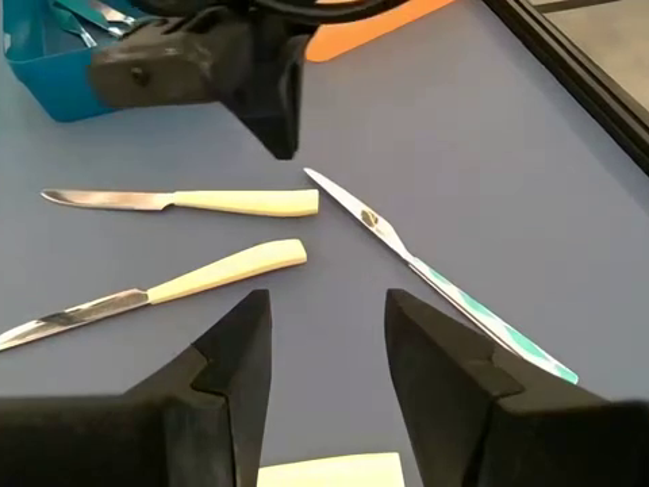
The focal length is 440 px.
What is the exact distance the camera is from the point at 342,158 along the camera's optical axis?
366mm

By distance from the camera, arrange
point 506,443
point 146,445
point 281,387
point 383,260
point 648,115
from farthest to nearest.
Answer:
point 648,115, point 383,260, point 281,387, point 506,443, point 146,445

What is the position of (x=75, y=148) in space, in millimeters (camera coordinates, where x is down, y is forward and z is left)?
(-81, 354, 211)

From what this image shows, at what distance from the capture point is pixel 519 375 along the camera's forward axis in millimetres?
68

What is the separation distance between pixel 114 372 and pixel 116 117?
23.3cm

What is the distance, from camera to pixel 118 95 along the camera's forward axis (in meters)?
0.147

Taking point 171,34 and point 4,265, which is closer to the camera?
point 171,34

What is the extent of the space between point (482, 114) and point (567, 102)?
0.084 meters

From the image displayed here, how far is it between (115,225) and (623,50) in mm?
2373

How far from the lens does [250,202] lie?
32.2 cm

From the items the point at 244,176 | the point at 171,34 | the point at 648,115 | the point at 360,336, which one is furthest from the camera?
the point at 648,115

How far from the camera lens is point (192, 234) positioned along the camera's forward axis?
31.6cm

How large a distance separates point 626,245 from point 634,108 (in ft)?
0.456

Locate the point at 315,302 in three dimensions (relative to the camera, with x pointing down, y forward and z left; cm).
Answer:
(3.9, 29.5, 0.7)

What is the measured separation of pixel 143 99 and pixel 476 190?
0.277 meters

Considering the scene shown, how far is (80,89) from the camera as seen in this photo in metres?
0.345

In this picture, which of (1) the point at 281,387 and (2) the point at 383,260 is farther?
(2) the point at 383,260

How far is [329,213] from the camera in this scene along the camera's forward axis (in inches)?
13.22

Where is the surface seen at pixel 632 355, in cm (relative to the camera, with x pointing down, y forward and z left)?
(7.0, 29.3, -19.2)

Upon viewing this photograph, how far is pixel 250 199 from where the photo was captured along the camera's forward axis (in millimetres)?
323

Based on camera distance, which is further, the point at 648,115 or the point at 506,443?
the point at 648,115

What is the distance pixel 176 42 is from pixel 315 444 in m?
0.214

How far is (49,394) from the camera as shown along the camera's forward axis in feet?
0.812
